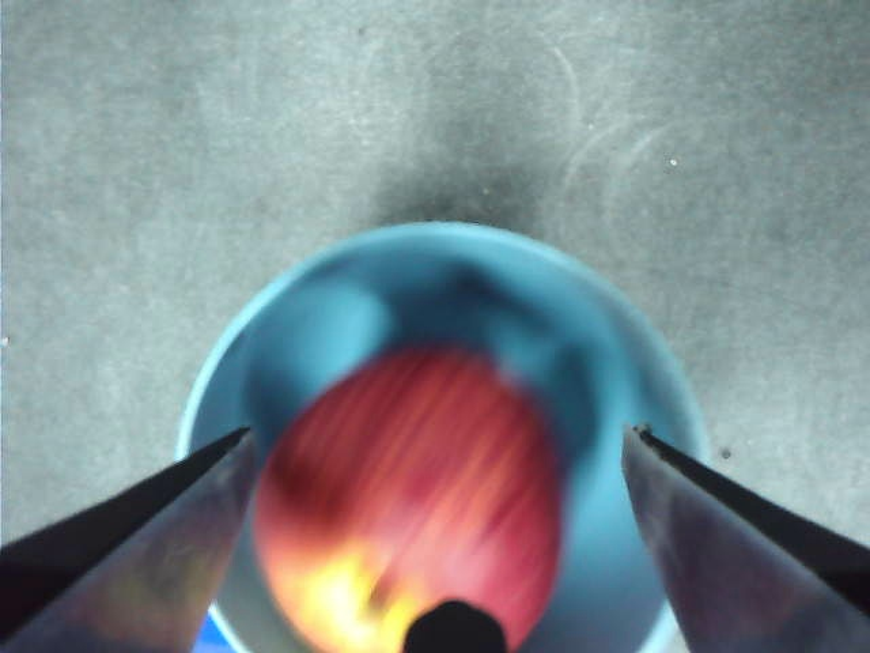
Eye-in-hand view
How much further along its pointing direction must the tool tip go to reach the level of the blue bowl seen at (619,366)? Answer: The blue bowl seen at (619,366): 3.1cm.
Looking at this frame, how far are the fingertips from the apple seen at (407,498)? Answer: The fingertips are 1.4cm from the apple seen at (407,498).
left/right distance from the fingertips to the blue bowl seen at (619,366) Answer: It comes to 4.6cm to the right.
